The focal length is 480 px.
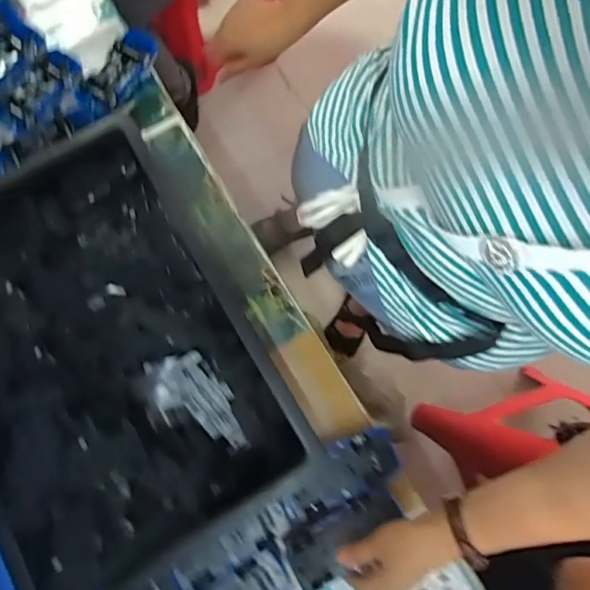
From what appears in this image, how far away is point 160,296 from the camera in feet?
1.824

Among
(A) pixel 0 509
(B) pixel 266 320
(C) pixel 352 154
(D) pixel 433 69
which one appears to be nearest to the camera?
(D) pixel 433 69

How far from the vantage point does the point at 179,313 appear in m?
0.544

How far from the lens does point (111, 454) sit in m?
0.470

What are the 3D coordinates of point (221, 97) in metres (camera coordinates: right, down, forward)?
(-0.216, -0.584, 1.315)

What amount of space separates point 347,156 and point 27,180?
36.7 cm

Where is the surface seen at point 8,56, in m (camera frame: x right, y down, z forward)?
(-0.384, -0.320, 0.564)

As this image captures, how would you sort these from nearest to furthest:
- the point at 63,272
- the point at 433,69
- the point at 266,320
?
the point at 433,69, the point at 63,272, the point at 266,320

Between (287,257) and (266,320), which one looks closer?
(266,320)

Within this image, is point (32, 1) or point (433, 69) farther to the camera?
point (32, 1)

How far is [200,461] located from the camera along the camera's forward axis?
513 millimetres

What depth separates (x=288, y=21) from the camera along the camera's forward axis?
19.63 inches

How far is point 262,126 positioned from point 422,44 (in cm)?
115.2

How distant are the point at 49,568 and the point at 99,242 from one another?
13.19 inches

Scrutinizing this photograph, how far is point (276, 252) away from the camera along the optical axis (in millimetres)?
1335

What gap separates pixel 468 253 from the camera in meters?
0.269

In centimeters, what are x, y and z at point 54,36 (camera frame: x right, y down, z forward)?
(-33.3, -35.8, 58.6)

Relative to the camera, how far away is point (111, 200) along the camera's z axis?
55.1 centimetres

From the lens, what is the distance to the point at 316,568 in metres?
0.551

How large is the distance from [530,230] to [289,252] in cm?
111.7

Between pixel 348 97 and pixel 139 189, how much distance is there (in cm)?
28.0

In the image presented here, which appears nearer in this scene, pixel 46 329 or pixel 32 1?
pixel 46 329

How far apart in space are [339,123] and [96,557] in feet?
1.522
